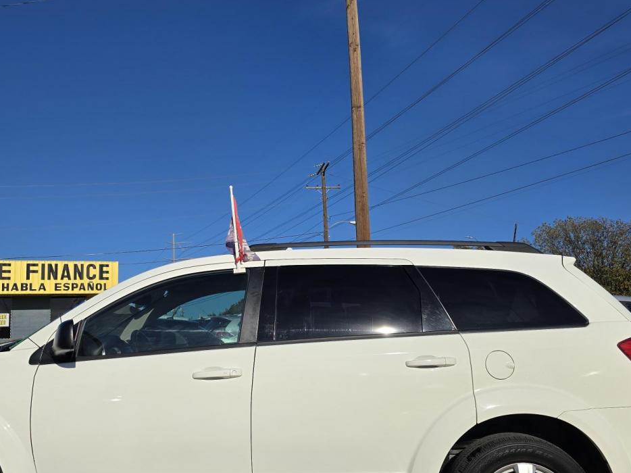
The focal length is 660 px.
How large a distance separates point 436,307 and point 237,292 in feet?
4.00

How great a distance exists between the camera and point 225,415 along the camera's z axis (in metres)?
3.70

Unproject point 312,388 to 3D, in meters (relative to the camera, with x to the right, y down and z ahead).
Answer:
(-0.02, 0.87, 3.76)

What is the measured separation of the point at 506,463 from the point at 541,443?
0.24m

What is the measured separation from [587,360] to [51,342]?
10.3 ft

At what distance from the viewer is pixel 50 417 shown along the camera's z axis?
3.63m

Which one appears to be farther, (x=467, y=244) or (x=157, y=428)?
(x=467, y=244)

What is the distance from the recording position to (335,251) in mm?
4270

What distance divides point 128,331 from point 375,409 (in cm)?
153

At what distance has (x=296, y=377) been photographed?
12.4ft

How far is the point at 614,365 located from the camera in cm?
404

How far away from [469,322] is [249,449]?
1.50 metres

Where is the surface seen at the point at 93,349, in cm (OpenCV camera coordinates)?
(-132, 67, 380)

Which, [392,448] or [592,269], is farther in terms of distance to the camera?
[592,269]

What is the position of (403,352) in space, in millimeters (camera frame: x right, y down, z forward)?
(505, 675, 3899)

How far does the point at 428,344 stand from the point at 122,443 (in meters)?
1.85

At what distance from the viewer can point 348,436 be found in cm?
376

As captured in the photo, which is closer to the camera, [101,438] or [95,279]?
[101,438]

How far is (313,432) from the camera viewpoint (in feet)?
12.3

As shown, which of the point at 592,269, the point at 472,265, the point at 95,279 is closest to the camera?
the point at 472,265

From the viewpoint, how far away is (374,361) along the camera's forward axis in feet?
12.6

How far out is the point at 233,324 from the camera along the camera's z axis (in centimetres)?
395

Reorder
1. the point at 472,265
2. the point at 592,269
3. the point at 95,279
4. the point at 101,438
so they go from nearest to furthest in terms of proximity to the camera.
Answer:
the point at 101,438
the point at 472,265
the point at 95,279
the point at 592,269
